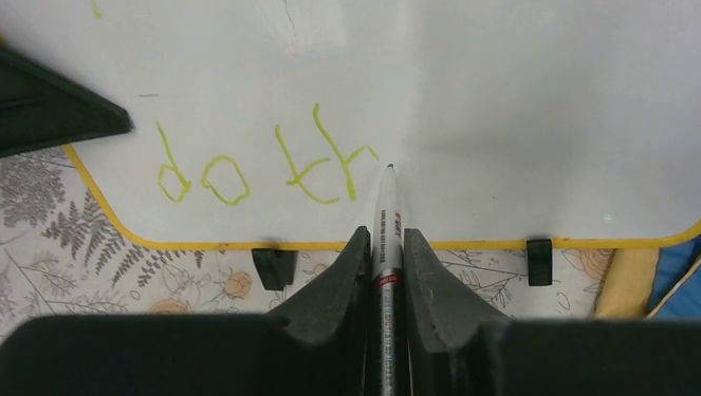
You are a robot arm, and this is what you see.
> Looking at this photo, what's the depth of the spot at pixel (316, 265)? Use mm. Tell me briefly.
The camera is 302 mm from the spot at pixel (316, 265).
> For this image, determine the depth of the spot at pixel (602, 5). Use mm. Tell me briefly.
169 mm from the camera.
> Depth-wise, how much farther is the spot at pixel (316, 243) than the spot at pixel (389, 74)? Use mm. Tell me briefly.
75 mm behind.
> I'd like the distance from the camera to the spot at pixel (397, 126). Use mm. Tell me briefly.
223 mm, roughly.
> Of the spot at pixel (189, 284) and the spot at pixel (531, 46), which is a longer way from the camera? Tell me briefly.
Farther: the spot at pixel (189, 284)
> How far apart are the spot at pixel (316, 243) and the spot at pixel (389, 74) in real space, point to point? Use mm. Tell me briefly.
Roughly 118 mm in a straight line.
